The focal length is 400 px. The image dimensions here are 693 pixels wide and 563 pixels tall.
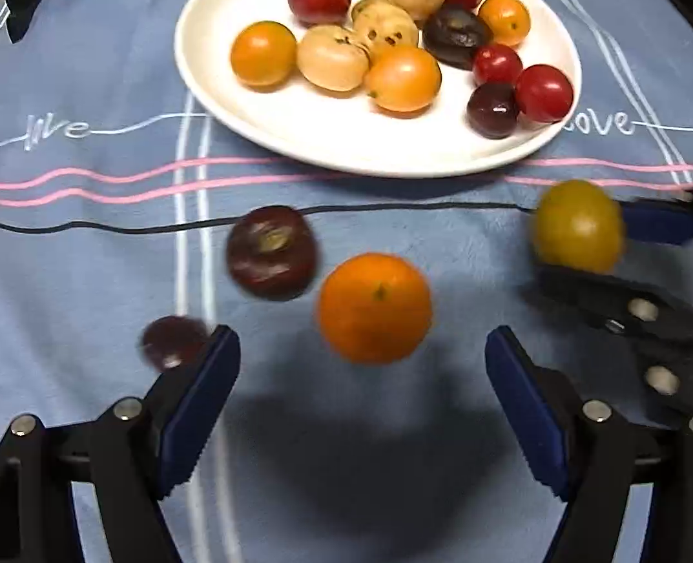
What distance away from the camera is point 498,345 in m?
0.107

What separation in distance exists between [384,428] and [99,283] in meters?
0.149

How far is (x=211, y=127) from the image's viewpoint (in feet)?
0.649

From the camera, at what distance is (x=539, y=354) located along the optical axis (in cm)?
16.6

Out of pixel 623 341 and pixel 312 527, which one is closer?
pixel 312 527

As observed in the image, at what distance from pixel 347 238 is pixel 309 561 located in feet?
0.483

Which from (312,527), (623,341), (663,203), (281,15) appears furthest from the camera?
(281,15)

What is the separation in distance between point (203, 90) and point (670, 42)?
42.4 cm

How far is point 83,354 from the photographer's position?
15.8cm

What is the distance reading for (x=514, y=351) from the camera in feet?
0.326

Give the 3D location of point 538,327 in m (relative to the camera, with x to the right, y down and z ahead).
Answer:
(0.089, 0.024, 0.169)

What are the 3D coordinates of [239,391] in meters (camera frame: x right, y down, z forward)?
(-0.045, 0.048, 0.161)

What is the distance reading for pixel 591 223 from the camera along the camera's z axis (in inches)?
4.87

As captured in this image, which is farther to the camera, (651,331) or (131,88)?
(131,88)

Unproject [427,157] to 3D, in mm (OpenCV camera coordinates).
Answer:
(40, -61, 188)

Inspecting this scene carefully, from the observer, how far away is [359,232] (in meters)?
0.183

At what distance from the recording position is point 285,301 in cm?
17.3

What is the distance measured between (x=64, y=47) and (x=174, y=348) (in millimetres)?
286

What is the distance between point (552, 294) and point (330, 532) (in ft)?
0.427

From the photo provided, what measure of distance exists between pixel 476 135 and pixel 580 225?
0.303ft

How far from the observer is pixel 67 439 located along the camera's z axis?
7.1cm

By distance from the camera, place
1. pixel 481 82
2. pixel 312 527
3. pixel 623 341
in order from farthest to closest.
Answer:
pixel 481 82 > pixel 623 341 > pixel 312 527

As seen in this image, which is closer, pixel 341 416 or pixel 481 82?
pixel 341 416
